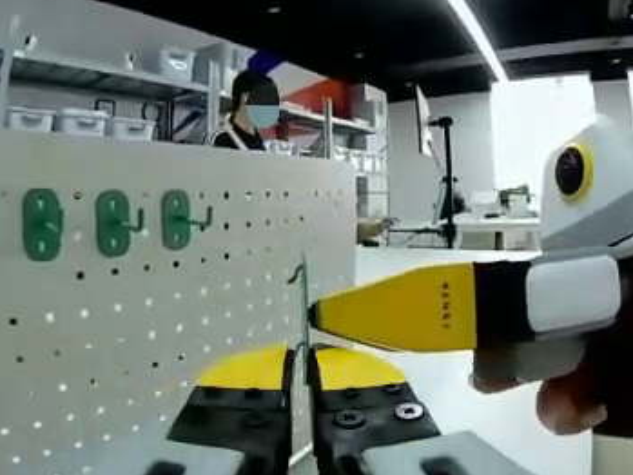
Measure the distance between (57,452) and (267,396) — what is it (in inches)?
9.08

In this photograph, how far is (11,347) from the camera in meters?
0.174

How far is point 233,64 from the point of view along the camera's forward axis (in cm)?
279.4

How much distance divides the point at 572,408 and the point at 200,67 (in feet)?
9.619

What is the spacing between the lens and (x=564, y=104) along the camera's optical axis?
14.714 feet

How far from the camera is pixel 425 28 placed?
367.0 centimetres

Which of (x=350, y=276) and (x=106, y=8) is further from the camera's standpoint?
(x=106, y=8)

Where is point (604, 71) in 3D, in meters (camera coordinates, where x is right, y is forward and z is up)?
(4.334, 4.078, 2.159)

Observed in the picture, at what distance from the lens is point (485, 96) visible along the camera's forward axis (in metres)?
5.155

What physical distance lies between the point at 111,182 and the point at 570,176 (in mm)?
267

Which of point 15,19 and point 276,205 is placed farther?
point 15,19

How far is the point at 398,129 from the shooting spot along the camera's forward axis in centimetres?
547.6

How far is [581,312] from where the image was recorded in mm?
93

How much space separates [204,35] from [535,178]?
4.631 metres

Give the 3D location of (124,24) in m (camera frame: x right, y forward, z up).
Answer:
(-1.530, 2.414, 1.634)

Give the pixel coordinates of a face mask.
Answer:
(267, 115)

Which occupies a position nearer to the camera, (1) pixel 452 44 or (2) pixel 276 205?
(2) pixel 276 205

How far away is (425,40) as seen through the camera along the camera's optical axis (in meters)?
3.994
